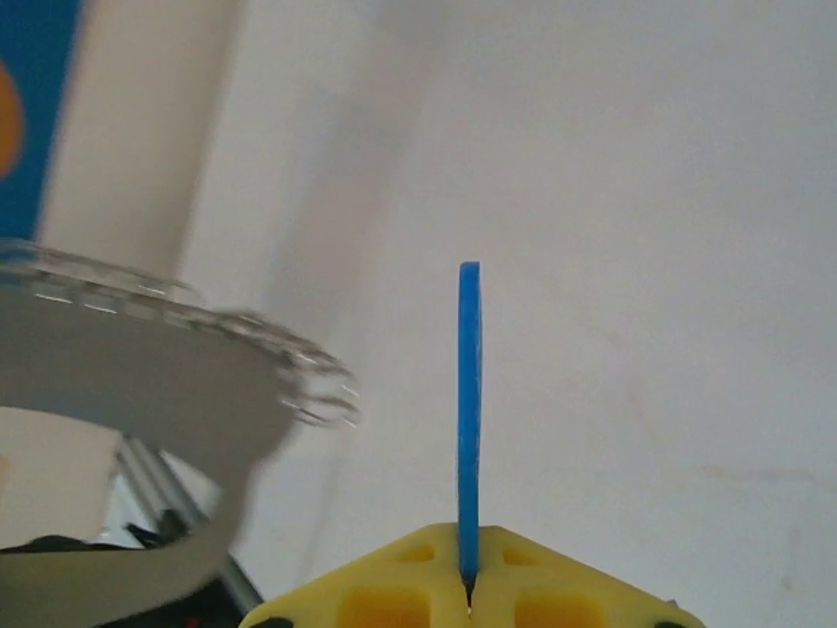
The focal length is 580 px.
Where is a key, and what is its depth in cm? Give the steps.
Position in the image: (468, 410)
Endpoints: (468, 262), (468, 592)
Apparent size = 592 - 262 = 330 px
True size ~ 4.4 cm
Distance = focal length * true size / apparent size = 580 * 4.4 / 330 = 7.7 cm
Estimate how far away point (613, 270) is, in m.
0.25
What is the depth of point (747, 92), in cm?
21.7
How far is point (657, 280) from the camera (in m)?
0.23
